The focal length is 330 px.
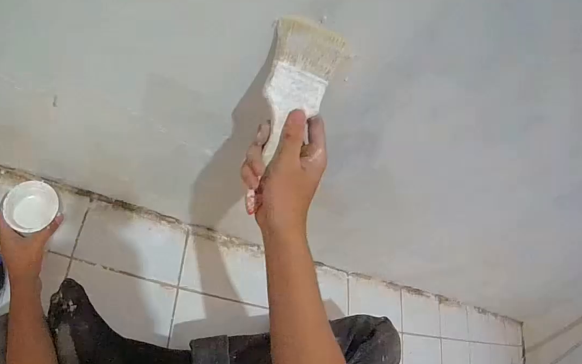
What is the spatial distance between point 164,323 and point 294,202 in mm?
345

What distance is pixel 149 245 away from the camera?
56.2cm

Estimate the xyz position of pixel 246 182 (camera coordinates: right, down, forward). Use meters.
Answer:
(-0.047, 0.000, 0.353)

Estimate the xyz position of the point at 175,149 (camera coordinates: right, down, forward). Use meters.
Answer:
(-0.164, -0.050, 0.461)

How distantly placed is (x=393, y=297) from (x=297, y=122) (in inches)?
26.52

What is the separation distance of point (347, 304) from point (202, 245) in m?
0.369

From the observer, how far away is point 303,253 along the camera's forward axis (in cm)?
34.2

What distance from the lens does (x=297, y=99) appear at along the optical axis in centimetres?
34.2

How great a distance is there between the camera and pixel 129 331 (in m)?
0.458

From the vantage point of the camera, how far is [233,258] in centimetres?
64.6

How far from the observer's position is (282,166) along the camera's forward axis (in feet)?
1.121

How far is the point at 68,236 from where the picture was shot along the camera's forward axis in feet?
1.584

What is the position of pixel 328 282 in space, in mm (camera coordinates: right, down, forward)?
(90, 227, 739)

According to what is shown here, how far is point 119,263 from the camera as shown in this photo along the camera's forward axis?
51.3 cm

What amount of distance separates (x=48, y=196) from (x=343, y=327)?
0.514 m

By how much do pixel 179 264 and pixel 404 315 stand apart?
631 millimetres

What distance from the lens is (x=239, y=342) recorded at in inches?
17.73

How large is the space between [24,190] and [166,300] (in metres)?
0.311
